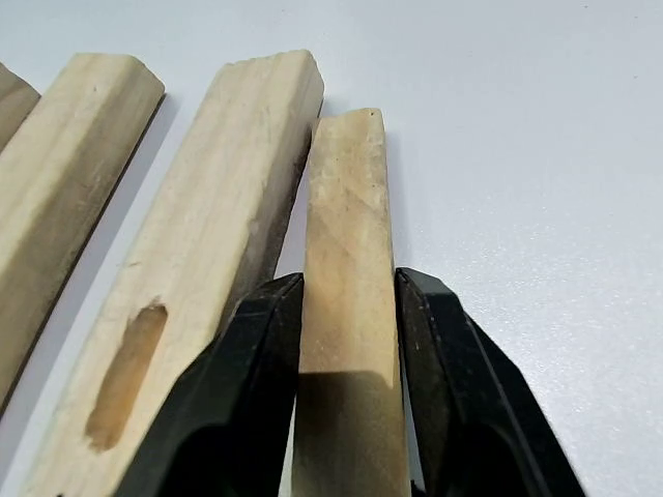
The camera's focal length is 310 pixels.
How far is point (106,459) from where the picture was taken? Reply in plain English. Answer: It's 7.5 cm away.
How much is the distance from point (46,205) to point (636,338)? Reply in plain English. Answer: approx 20.2 cm
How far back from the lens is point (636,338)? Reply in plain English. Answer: Depth: 9.0 cm.
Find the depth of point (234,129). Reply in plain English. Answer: It's roughly 11.9 cm from the lens.
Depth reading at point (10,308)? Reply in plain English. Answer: About 10.6 cm.
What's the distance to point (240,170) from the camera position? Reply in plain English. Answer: I'd estimate 10.9 cm.
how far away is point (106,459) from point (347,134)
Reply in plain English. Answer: Estimated: 12.3 cm.
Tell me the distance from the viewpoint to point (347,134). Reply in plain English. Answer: Depth: 12.2 cm.
